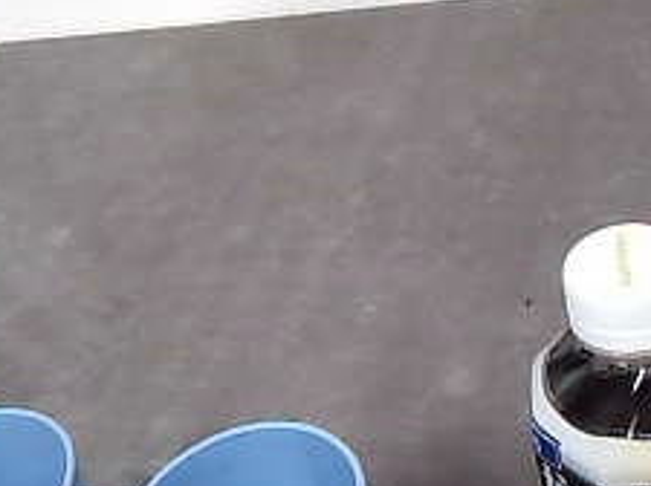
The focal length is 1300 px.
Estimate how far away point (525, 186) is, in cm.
67.7
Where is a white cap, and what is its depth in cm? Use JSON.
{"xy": [629, 287], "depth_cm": 30.8}
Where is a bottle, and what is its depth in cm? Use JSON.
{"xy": [649, 397], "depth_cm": 31.7}
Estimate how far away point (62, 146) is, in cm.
82.1
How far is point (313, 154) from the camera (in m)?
0.748
